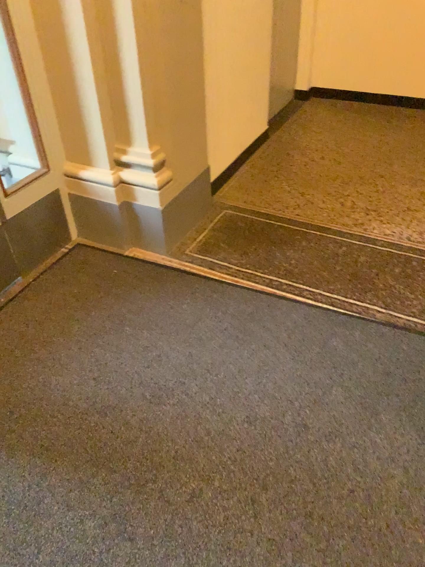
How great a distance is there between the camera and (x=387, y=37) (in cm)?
386

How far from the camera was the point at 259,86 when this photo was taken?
3365mm

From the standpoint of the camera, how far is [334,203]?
9.28 feet

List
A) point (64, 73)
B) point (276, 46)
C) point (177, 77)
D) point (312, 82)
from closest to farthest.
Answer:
point (64, 73)
point (177, 77)
point (276, 46)
point (312, 82)

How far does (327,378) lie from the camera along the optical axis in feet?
5.86

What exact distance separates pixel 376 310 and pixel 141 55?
1.49 meters

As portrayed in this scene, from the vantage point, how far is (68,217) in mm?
2494

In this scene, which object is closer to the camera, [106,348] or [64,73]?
[106,348]

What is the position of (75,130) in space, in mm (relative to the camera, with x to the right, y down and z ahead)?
(-650, -699, 2244)

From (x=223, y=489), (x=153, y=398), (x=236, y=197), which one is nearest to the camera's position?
(x=223, y=489)

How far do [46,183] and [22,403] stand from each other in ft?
3.68

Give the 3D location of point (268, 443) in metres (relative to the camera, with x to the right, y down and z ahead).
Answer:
(0.19, 0.56, 1.58)

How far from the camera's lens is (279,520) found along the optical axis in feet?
4.52

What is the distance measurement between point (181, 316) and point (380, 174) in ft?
5.98

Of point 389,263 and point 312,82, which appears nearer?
point 389,263

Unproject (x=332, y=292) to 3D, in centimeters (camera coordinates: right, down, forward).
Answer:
(56, 7, 219)

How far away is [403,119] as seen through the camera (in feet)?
12.7

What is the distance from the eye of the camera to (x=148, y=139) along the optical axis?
7.25 feet

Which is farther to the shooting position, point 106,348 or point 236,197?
point 236,197

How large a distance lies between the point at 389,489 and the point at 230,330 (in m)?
0.85

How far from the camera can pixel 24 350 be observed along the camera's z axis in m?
1.96

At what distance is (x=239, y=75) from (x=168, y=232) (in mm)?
1240

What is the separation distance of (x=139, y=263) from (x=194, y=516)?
1310mm
